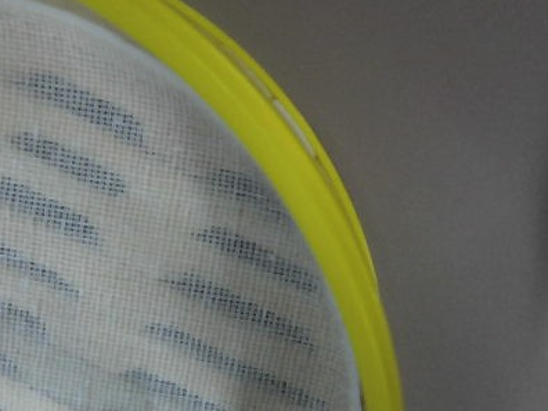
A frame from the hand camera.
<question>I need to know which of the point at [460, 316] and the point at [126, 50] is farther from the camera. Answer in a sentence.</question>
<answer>In terms of distance to the camera, between the point at [460, 316] and the point at [126, 50] the larger belongs to the point at [460, 316].</answer>
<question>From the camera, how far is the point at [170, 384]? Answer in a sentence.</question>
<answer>The point at [170, 384] lies at roughly 15.8 centimeters from the camera.</answer>
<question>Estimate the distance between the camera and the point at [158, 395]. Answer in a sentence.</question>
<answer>From the lens, the point at [158, 395] is about 15.9 centimeters away.</answer>
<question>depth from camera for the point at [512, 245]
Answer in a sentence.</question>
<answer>The camera sees the point at [512, 245] at a depth of 17.4 centimeters.</answer>
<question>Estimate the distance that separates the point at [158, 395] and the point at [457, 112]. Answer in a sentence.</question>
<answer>As the crow flies, the point at [158, 395] to the point at [457, 112] is 10.6 centimeters.</answer>
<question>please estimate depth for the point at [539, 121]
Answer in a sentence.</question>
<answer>From the lens, the point at [539, 121] is about 16.8 centimeters away.</answer>
